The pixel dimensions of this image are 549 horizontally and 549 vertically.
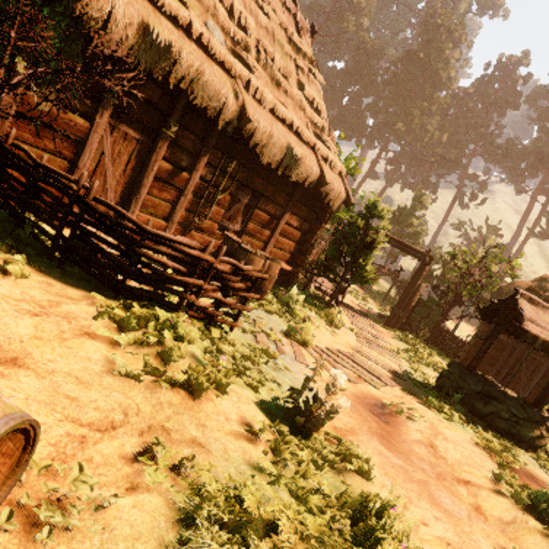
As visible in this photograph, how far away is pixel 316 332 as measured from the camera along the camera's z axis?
10913 millimetres

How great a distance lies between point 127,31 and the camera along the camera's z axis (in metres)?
7.14

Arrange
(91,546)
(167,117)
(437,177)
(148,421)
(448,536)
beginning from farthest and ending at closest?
(437,177), (167,117), (448,536), (148,421), (91,546)

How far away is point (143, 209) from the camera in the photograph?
30.9 ft

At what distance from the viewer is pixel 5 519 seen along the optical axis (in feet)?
6.79

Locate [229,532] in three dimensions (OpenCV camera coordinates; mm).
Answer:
(-274, 1570, 2688)

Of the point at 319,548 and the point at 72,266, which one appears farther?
the point at 72,266

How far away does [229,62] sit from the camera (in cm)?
956

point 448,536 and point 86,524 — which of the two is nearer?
point 86,524

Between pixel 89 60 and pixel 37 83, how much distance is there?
0.91 m

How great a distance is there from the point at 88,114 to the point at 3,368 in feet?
17.8

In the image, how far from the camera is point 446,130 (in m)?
61.3

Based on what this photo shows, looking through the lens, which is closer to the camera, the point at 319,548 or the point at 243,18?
the point at 319,548

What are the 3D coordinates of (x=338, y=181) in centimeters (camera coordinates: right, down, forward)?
(186, -272, 1459)

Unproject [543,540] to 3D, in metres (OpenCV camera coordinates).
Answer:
(3.10, 3.10, 5.32)

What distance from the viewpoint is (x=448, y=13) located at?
193ft

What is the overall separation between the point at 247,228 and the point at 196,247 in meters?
6.71

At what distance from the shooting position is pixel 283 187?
12.9 meters

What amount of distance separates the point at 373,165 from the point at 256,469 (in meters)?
62.6

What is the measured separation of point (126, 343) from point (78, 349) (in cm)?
53

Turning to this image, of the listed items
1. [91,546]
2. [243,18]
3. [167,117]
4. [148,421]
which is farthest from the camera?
[243,18]

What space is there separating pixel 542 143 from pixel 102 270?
62320mm

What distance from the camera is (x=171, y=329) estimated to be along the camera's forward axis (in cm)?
516
